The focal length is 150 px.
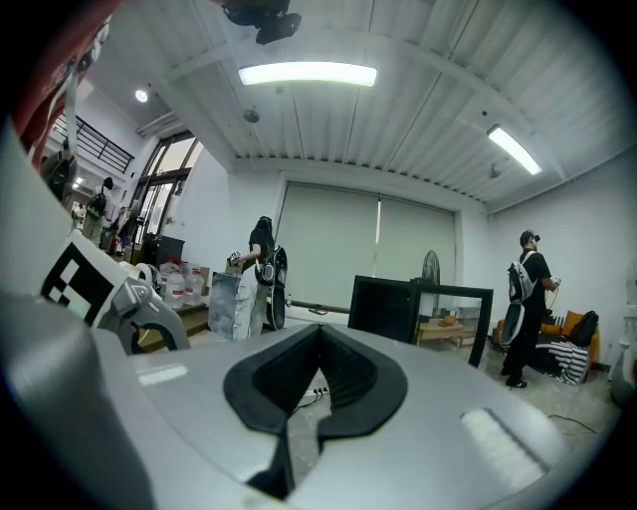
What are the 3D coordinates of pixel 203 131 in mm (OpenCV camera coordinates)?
(-1710, -1746, 1504)

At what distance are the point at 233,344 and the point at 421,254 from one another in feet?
10.076

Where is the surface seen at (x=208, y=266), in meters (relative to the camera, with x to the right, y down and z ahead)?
(-1.944, 0.261, 2.247)

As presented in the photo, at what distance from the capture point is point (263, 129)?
177.1cm

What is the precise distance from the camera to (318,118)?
153.3cm

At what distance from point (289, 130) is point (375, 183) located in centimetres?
164.5

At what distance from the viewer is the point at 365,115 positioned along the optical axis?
1381 mm

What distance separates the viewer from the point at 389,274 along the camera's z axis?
2415mm

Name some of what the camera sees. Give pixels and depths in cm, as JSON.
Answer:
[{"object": "fridge", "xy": [399, 309], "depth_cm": 75.4}]

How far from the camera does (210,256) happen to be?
89.48 inches

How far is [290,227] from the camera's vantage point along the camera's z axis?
98.55 inches

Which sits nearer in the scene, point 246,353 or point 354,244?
point 246,353

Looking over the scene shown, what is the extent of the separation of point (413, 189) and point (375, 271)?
65.46 inches

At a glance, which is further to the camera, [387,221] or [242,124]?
[387,221]

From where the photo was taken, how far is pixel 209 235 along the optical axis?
2.329 meters

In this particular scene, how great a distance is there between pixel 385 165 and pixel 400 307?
245.3cm

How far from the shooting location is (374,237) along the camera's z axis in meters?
2.514

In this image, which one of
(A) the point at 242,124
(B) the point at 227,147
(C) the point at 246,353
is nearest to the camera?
(C) the point at 246,353
